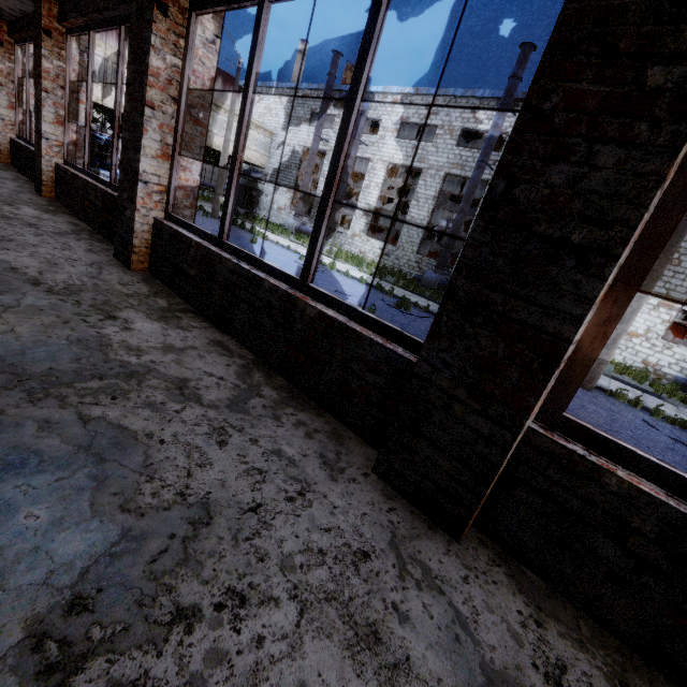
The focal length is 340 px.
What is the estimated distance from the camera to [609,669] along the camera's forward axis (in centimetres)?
144

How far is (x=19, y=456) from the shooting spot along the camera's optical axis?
4.99 ft

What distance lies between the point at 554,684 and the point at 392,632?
25.8 inches

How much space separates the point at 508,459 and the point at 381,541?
30.7 inches

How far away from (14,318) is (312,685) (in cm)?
300

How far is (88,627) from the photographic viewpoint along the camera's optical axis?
1.06 metres

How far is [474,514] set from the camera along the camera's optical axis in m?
1.79

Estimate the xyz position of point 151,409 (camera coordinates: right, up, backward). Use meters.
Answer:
(-1.15, -0.40, -2.06)

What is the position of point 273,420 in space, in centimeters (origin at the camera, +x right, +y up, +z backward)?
(-47, -52, -232)

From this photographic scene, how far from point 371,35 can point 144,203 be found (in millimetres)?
3122

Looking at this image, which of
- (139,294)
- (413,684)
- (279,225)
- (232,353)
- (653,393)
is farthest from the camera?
(279,225)

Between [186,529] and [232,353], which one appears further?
[232,353]

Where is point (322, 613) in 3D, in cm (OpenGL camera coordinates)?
(-8, -102, -130)

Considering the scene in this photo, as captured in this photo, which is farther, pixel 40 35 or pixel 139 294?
pixel 40 35

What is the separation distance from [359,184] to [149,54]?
118 feet

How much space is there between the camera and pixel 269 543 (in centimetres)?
150

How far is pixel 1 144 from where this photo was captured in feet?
29.6

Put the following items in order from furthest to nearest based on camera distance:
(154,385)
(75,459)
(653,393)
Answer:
(653,393) > (154,385) > (75,459)

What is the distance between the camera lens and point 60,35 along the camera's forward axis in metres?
5.97

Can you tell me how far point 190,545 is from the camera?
54.6 inches

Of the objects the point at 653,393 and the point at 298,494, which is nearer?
the point at 298,494

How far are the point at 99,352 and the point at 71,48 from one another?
23.3 ft

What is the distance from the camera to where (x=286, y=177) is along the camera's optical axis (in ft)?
99.5
